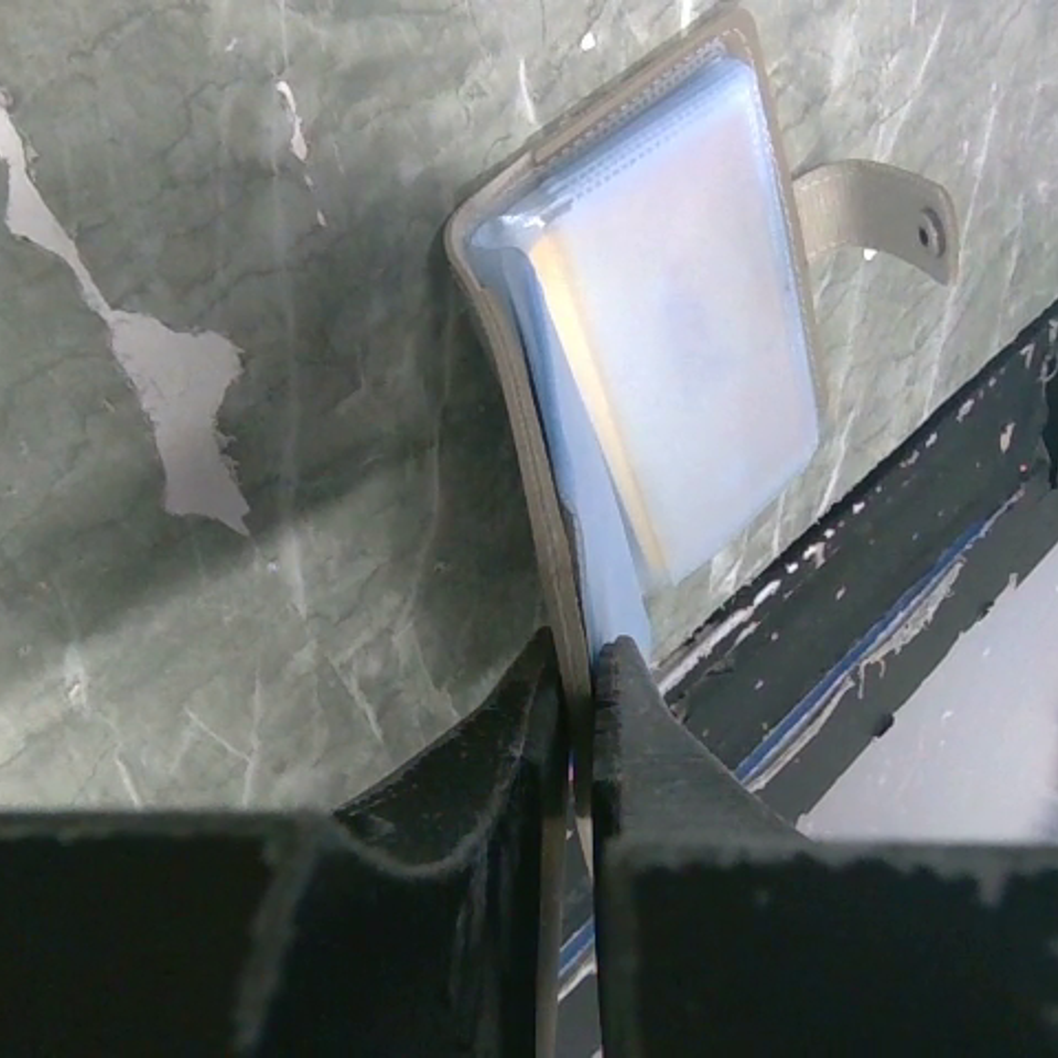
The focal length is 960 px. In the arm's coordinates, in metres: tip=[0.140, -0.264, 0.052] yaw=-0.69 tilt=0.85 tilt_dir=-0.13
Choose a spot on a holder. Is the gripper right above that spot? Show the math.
Holder: at (688, 353)
Spot straight below the gripper: (418, 540)
Gap right in the picture: about 0.059 m
Gap up in the picture: about 0.027 m
Picture right, in the arm's axes = (cos(yaw), sin(yaw)) = (cos(-0.69), sin(-0.69)) = (0.771, -0.637)
Picture up, in the arm's axes = (-sin(yaw), cos(yaw)) = (0.637, 0.771)
Move = gap right * picture right + gap up * picture up = 0.059 * (0.771, -0.637) + 0.027 * (0.637, 0.771) = (0.063, -0.017) m
New position = tip + move = (0.140, -0.264) + (0.063, -0.017) = (0.203, -0.281) m
Distance to move = sqrt(0.063^2 + (-0.017)^2) = 0.065 m
Lined up (within 0.02 m)? 0.065 >= 0.02, so no
